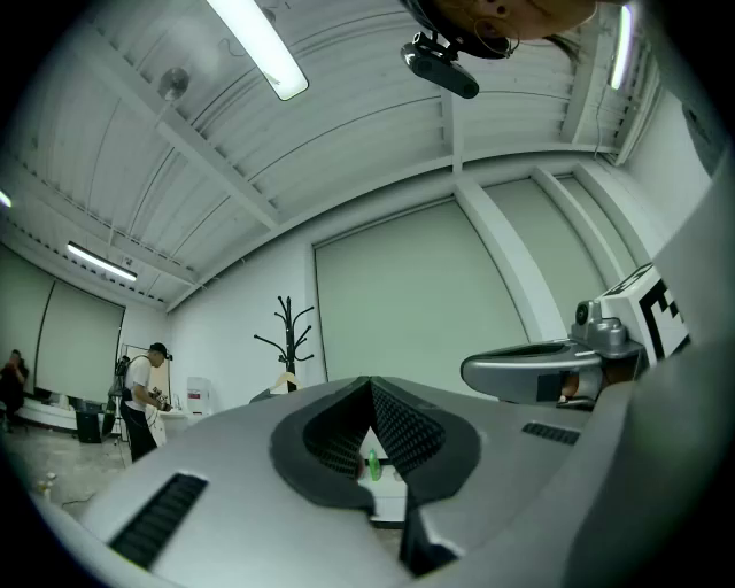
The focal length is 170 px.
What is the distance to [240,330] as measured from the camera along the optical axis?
65.54 inches

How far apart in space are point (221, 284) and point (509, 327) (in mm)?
3393

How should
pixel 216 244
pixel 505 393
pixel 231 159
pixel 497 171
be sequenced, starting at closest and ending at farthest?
pixel 505 393
pixel 231 159
pixel 497 171
pixel 216 244

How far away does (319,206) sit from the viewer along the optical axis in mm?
1543

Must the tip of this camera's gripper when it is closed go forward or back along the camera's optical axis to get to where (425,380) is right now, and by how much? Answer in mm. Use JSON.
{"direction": "forward", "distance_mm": 1020}

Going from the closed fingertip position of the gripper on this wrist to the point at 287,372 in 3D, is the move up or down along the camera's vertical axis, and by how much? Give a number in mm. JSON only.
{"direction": "down", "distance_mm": 380}

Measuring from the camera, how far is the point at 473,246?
1.32m

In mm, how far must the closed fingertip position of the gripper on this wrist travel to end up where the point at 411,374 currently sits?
1232

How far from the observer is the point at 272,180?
135.5cm

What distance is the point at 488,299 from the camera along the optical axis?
116.3 cm

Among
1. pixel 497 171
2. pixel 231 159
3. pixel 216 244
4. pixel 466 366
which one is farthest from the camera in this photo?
pixel 216 244

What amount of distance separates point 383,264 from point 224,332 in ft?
6.81

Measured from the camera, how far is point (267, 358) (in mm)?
1429

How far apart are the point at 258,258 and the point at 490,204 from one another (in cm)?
251.6

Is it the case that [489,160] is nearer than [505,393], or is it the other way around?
[505,393]

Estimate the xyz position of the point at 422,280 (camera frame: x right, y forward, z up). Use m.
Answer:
(0.438, 1.376, 0.105)

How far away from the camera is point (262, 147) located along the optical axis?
3.438 feet

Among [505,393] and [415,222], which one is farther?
[415,222]

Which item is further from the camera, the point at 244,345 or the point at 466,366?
the point at 244,345

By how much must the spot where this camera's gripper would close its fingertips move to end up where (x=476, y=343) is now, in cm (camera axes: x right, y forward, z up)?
(76.4, 99.1, -30.9)

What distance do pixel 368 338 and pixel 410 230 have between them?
1.06 metres

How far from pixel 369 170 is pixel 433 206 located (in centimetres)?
72.0

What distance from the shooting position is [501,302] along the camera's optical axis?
44.19 inches

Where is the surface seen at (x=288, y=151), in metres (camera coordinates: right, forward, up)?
(-0.677, 1.148, 1.215)

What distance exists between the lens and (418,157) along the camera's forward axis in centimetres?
133.9

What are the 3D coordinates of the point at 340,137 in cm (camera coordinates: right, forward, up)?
(-23.3, 114.3, 130.7)

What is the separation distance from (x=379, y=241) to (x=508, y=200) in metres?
1.37
